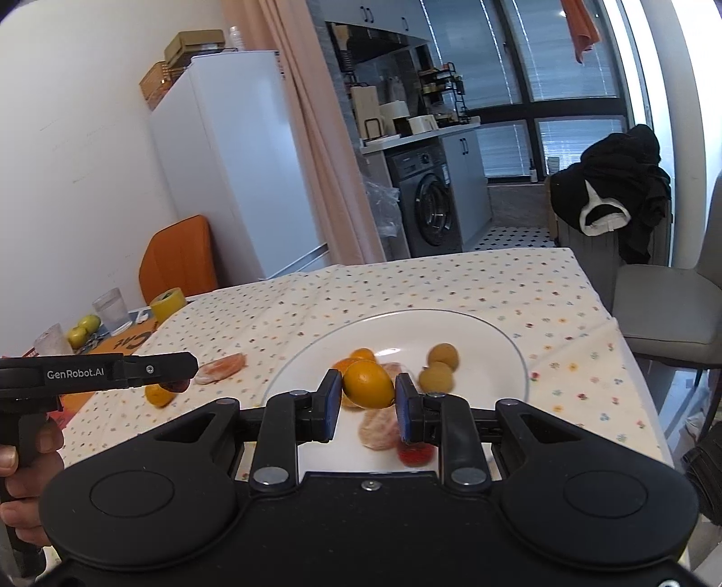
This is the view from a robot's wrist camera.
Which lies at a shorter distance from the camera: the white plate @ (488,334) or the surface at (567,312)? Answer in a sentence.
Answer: Comparing how far the white plate @ (488,334) and the surface at (567,312) are from the camera, the nearer is the white plate @ (488,334).
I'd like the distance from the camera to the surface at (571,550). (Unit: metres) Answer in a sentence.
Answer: The surface at (571,550) is at a depth of 0.032m.
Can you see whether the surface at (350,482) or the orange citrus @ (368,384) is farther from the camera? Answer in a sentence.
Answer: Comparing the orange citrus @ (368,384) and the surface at (350,482), the more distant object is the orange citrus @ (368,384).
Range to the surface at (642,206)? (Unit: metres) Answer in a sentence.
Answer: Looking through the camera, the surface at (642,206) is about 0.743m away.
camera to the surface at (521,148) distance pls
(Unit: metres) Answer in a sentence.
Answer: The surface at (521,148) sits 2.326m from the camera.
